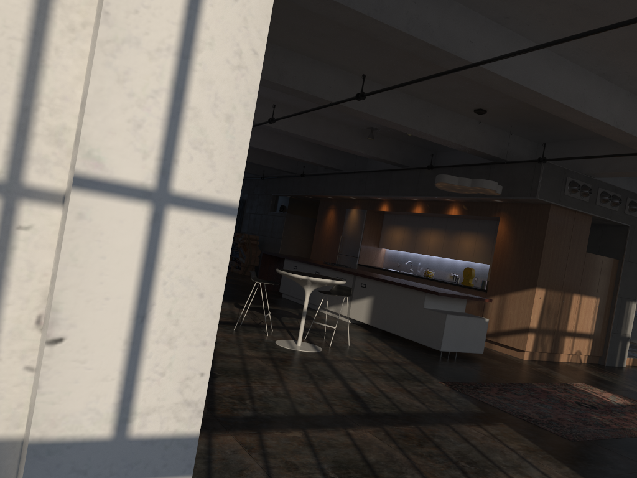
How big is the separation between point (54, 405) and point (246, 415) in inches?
117

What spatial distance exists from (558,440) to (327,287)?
6682 millimetres

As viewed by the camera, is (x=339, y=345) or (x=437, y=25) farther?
(x=339, y=345)

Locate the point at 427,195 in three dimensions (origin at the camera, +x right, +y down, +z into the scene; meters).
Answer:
(1.77, -1.16, 11.45)

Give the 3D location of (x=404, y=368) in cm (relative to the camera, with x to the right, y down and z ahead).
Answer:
(79, 148, 696)

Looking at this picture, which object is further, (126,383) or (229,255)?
(229,255)

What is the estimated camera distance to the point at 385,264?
14.4 metres

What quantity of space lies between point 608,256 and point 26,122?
11.2 m

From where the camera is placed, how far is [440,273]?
41.5ft

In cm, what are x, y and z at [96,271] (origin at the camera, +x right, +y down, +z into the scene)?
(-58, 5, 131)

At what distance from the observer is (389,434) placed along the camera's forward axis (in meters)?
4.28

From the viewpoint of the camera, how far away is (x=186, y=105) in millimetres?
1381

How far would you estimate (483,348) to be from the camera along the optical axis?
862 centimetres

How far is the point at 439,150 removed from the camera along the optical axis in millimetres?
12698

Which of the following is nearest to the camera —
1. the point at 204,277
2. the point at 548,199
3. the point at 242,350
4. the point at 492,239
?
the point at 204,277

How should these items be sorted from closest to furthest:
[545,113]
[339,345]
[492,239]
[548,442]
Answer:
[548,442] → [339,345] → [545,113] → [492,239]

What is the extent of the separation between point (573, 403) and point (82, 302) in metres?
6.43

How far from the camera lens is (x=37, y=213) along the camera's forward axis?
4.43ft

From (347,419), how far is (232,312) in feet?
16.8

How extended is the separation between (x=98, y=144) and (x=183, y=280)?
15.2 inches

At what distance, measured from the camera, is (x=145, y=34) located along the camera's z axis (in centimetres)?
132

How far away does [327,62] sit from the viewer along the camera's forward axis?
7.95 metres

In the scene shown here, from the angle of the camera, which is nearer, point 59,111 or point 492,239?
point 59,111
